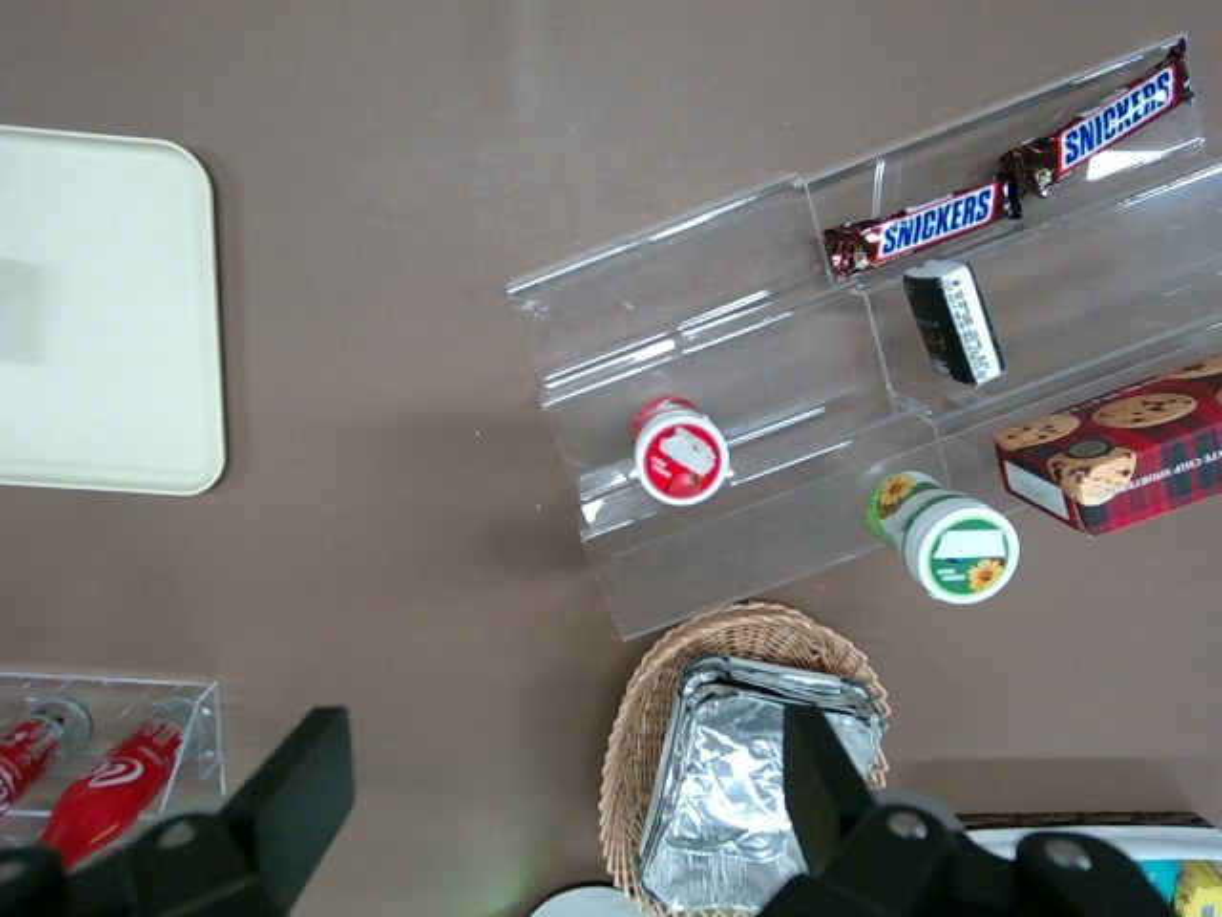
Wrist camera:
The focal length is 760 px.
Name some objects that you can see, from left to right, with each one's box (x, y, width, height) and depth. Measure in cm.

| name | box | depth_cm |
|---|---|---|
| clear plastic tray | [508, 42, 714, 596] | 57.6 |
| wicker basket | [600, 602, 290, 315] | 60.9 |
| white red-lidded container | [632, 395, 97, 111] | 40.7 |
| silver foil package | [640, 657, 246, 256] | 56.2 |
| chocolate bar | [823, 176, 193, 105] | 49.5 |
| white green-lidded container | [867, 472, 153, 132] | 36.5 |

